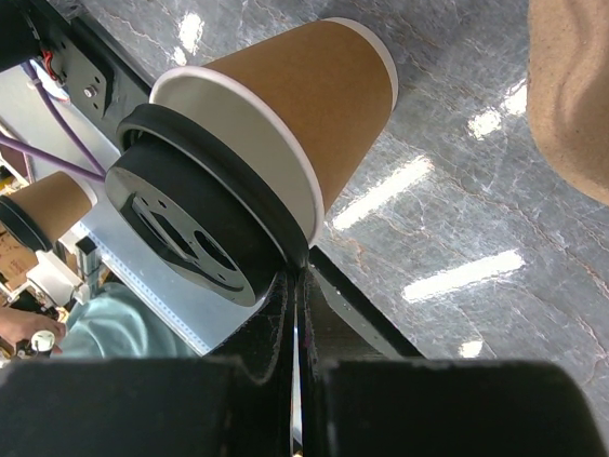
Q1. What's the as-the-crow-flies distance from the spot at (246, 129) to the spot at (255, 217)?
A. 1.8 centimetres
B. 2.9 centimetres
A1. B.

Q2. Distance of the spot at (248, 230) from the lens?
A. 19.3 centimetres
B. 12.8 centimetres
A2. B.

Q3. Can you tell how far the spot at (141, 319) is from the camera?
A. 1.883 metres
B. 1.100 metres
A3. B.

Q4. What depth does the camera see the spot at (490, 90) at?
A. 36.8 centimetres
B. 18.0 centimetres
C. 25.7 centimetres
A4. B.

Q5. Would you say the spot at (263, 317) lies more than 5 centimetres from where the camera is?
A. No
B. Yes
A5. B.

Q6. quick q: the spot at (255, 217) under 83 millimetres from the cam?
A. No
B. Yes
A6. A.

